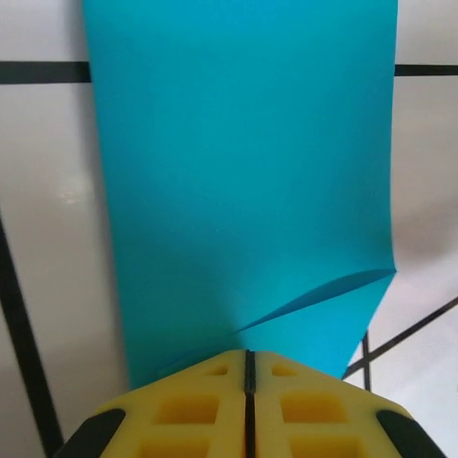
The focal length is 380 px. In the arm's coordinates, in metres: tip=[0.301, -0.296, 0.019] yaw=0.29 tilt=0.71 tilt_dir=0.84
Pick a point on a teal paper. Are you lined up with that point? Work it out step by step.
Teal paper: at (247, 172)
Where the gripper would land if lowered vertically: (232, 356)
Gap right in the picture ≈ 0.005 m
Gap up in the picture ≈ 0.049 m
Picture right, in the arm's axes = (cos(yaw), sin(yaw)) = (cos(0.29), sin(0.29)) = (0.958, 0.286)
Picture up, in the arm's axes = (-sin(yaw), cos(yaw)) = (-0.286, 0.958)
Move = gap right × picture right + gap up × picture up = 0.005 × (0.958, 0.286) + 0.049 × (-0.286, 0.958) = (-0.009, 0.048) m
Goal = tip + move = (0.301, -0.296) + (-0.009, 0.048) = (0.292, -0.248) m
Distance to move = √((-0.009)² + 0.048²) = 0.049 m
Lined up (within 0.02 m)? 0.049 ≥ 0.02, so no
